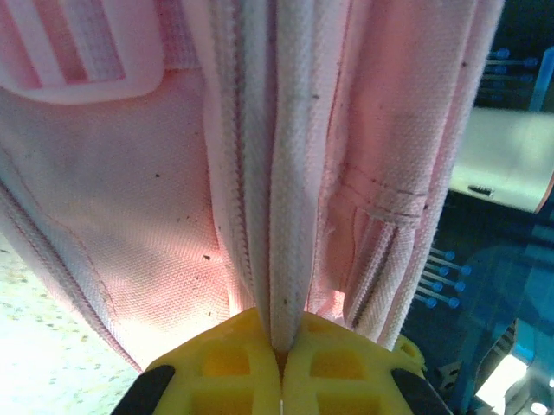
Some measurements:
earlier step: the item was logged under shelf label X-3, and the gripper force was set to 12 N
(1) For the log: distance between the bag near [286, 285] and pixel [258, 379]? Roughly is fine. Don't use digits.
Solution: Two centimetres
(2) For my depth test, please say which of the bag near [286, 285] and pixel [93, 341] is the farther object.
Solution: Pixel [93, 341]
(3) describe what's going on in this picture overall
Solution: a pink fabric bag with zippers and a plastic buckle fills most of the view, with yellow gripper fingers closed at its lower edge. there's a bright speckled surface at the lower left, and a darker bluish area on the right with rows of blue-tipped prongs.
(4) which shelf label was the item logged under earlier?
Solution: it was logged under shelf label X-3.
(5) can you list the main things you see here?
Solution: pink fabric bag, yellow gripper fingers, speckled surface, blue-tipped prongs
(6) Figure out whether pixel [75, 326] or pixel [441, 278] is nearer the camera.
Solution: Pixel [75, 326]
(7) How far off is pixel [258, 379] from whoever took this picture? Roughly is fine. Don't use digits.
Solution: Six centimetres
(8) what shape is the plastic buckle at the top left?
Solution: a rounded rectangle with slots
